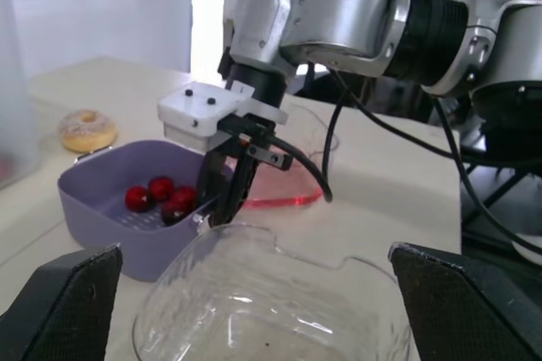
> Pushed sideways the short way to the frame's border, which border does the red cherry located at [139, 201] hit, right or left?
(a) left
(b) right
(a) left
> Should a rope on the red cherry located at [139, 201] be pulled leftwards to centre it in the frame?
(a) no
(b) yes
(a) no
